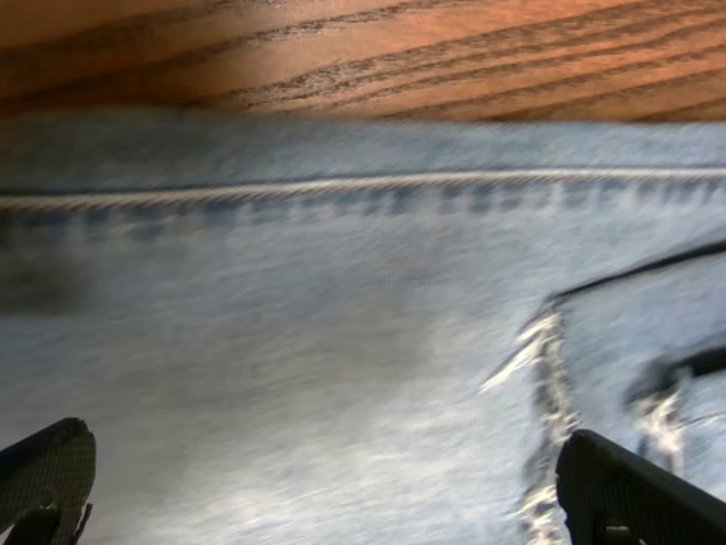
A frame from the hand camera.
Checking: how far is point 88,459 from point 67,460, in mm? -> They're about 10 millimeters apart.
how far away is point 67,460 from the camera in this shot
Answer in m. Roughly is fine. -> Estimated at 0.08 meters.
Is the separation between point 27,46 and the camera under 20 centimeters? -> yes
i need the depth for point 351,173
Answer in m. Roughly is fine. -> Roughly 0.13 meters.
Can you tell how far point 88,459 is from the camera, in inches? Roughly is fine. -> I'd estimate 4 inches.
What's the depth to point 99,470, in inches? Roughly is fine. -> 6 inches or so.
